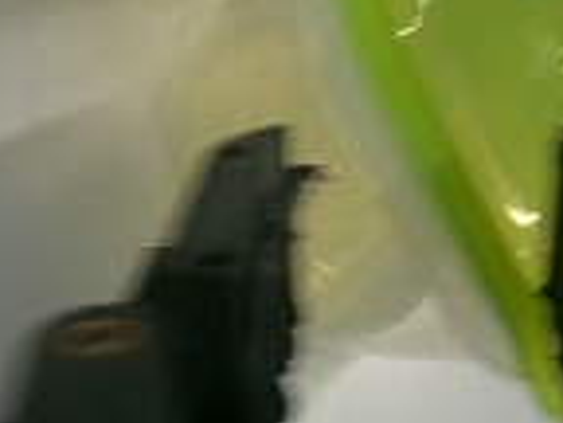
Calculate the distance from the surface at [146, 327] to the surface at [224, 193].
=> Approximately 2.4cm
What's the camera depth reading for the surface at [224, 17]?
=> Approximately 16.8cm
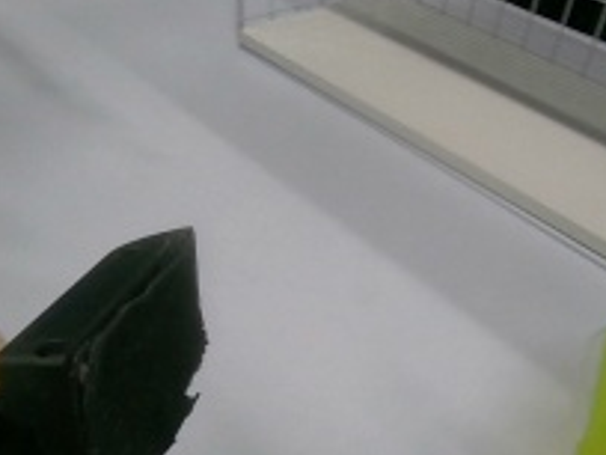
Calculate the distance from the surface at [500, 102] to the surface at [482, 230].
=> Approximately 11.6cm
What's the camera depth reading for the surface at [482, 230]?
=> Approximately 32.3cm
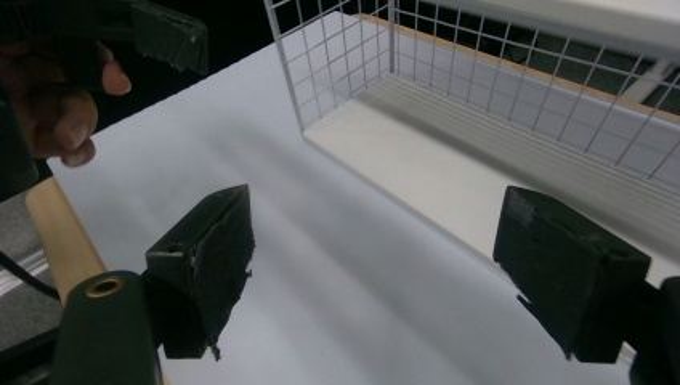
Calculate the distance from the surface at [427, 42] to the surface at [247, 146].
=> Approximately 30.1cm
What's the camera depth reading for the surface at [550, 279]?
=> Approximately 7.5cm
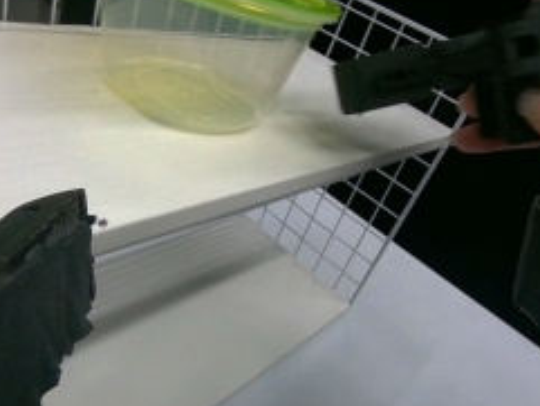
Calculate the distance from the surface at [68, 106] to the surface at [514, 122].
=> Approximately 18.3cm
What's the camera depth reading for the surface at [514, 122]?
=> Approximately 20.6cm
